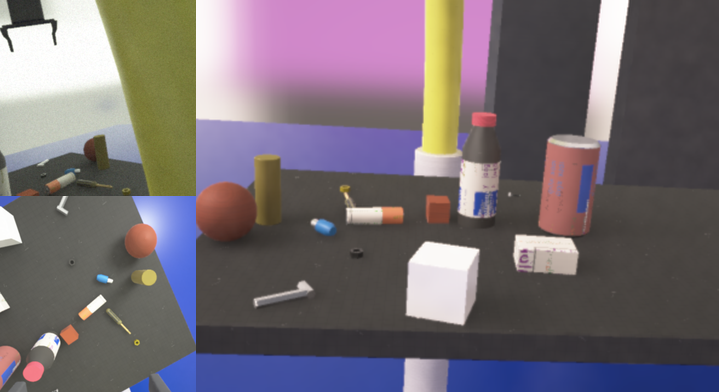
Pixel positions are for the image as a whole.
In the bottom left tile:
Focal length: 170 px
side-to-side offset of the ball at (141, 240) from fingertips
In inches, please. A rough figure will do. Right 4 in.
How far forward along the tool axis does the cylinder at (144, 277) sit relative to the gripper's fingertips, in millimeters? 227 mm.
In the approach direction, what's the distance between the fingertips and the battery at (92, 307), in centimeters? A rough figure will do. 28 cm.
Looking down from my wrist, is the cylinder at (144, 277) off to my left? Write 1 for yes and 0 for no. 0
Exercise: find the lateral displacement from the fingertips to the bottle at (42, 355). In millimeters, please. Left 97 mm.
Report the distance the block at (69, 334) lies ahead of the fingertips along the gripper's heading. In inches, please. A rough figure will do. 11 in.
